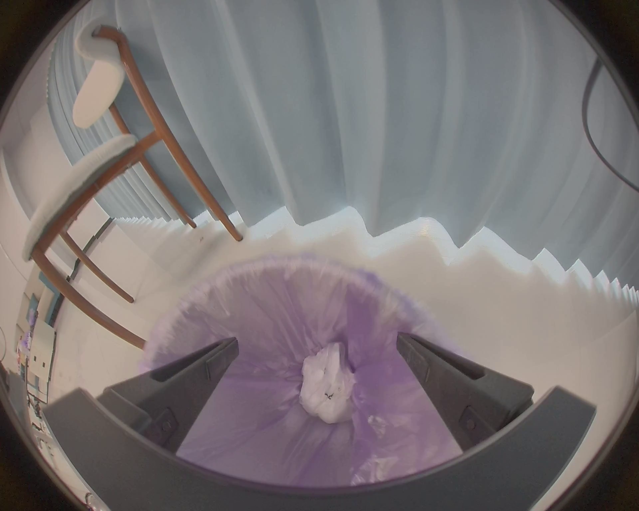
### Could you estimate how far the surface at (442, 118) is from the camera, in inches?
roughly 9 in

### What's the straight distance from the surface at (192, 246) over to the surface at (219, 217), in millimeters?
roughly 247 mm

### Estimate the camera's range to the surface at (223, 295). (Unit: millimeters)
roughly 134 mm

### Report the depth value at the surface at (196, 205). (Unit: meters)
roughly 0.63 m

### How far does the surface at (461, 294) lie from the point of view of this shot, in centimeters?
roughly 30 cm

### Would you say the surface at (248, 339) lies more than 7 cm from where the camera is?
yes

